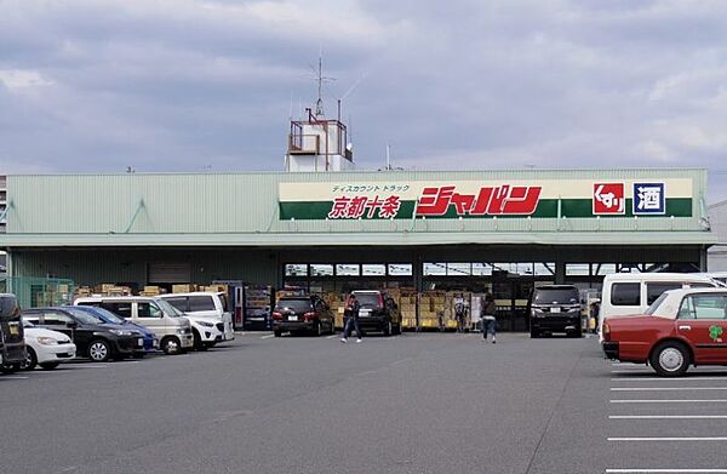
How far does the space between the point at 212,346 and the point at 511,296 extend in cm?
1876

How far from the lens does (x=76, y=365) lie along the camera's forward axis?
26234 millimetres

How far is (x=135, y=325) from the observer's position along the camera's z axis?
28922 millimetres

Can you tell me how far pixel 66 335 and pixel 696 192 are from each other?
29772mm

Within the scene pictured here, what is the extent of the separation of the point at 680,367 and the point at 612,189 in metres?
28.9

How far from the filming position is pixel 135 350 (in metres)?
27.9

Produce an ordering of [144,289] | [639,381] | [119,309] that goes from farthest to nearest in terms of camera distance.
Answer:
[144,289] > [119,309] > [639,381]

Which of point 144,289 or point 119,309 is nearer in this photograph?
point 119,309

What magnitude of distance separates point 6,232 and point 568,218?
25.5m

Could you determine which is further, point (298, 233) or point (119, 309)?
point (298, 233)

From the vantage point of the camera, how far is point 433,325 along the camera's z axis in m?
46.2

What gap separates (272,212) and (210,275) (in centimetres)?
423

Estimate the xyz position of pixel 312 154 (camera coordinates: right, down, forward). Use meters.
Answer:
(-2.80, -4.48, 60.94)

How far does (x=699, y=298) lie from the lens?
19203 mm

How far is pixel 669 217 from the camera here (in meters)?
47.0

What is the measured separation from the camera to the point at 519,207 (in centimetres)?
4772

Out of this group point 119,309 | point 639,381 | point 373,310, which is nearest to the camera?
point 639,381

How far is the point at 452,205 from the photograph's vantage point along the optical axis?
4822cm

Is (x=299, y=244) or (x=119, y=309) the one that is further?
(x=299, y=244)

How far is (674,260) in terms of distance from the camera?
157 feet

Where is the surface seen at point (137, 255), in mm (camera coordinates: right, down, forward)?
(-10336, 831, 51281)

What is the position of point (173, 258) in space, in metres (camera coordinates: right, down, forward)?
(-8.68, 1.00, 51.31)

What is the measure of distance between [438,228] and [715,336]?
97.1 ft
